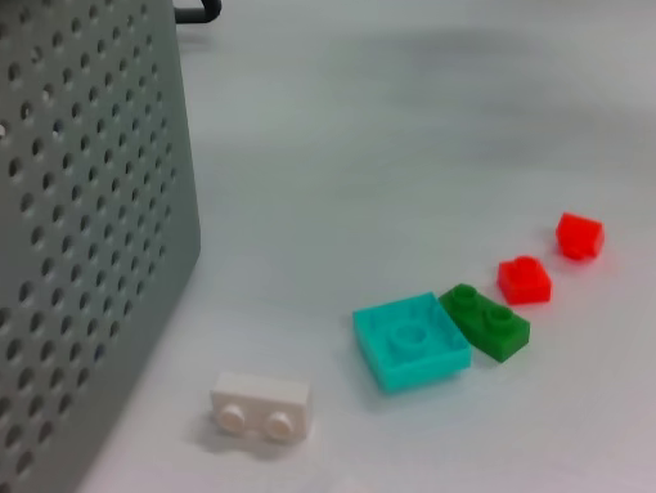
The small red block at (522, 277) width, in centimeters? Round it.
About 2 cm across.
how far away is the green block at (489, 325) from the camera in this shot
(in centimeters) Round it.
28 cm or so.
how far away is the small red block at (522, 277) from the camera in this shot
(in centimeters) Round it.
Its depth is about 30 cm.
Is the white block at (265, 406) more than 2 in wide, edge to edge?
No.
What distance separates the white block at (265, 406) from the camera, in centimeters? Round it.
It's 25 cm away.
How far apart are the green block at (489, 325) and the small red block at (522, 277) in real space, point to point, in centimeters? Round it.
Straight line: 3 cm.
